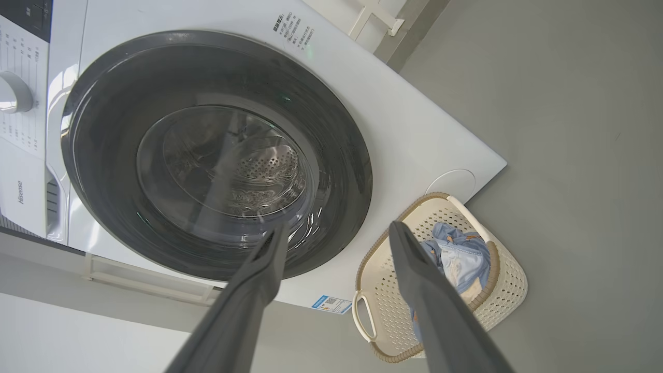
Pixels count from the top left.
camera-to-spot at pixel x=223, y=269 distance (cm) = 52
the spot at pixel x=567, y=26 range from camera (cm) = 50
the spot at pixel x=559, y=353 distance from lens (cm) = 33
